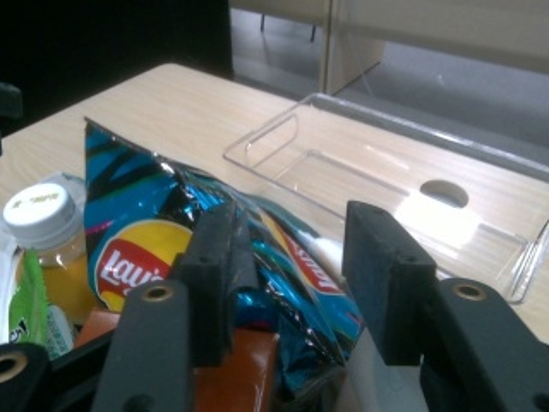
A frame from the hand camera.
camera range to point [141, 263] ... 0.131 m
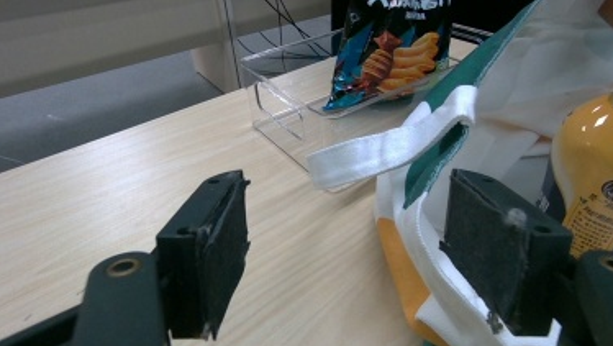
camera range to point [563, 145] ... 0.159 m
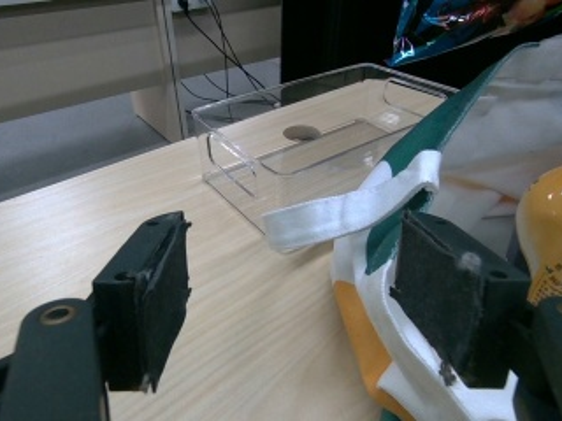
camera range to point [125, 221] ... 0.357 m
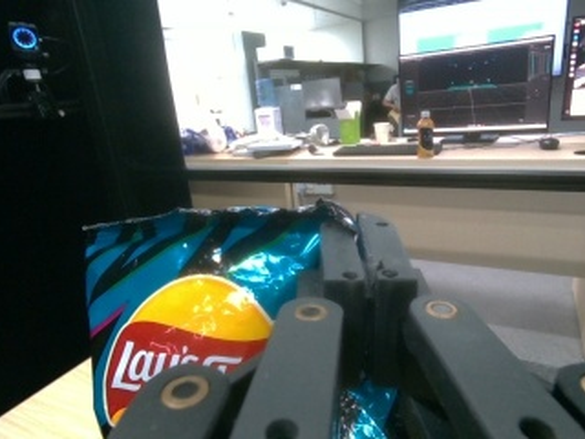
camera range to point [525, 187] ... 0.880 m
